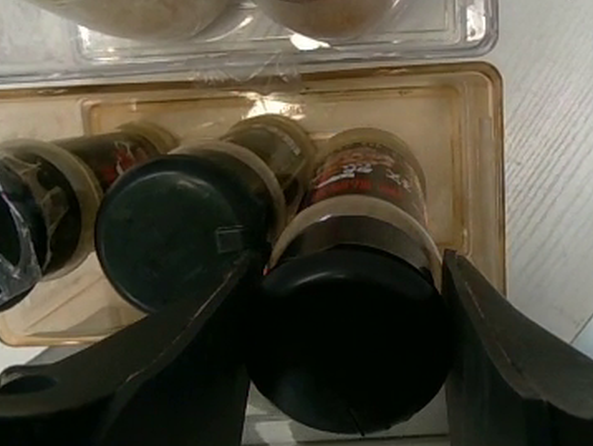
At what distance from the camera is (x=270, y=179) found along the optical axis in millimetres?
167

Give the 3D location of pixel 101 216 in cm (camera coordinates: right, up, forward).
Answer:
(-4.4, 0.2, 15.6)

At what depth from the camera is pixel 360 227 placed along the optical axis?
13.2cm

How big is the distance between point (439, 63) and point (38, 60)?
0.482 feet

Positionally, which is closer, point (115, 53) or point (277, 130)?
point (277, 130)

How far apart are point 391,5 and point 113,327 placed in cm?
13.6

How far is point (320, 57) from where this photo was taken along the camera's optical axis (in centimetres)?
19.0

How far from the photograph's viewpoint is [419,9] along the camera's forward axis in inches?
9.12

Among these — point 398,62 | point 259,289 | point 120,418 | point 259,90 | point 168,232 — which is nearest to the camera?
point 120,418

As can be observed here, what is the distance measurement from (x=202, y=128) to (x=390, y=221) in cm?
13.3

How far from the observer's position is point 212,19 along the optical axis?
0.238 meters

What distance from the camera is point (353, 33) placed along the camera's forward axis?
0.677 ft

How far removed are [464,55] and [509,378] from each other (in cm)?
11.5

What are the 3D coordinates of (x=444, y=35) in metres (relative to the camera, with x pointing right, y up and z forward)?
(0.055, 0.069, 0.233)

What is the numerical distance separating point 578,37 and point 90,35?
7.24 inches

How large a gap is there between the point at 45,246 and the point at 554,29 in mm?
184

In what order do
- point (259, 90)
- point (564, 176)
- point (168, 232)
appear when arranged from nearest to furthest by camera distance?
point (168, 232) → point (259, 90) → point (564, 176)

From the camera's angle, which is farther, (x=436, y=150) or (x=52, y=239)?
(x=436, y=150)

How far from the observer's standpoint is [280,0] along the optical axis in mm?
164

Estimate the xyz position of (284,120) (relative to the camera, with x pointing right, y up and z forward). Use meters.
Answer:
(-0.004, 0.039, 0.247)

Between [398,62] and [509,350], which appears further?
[398,62]

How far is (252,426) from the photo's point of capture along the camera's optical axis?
0.286 m

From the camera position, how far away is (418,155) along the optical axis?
0.811 ft
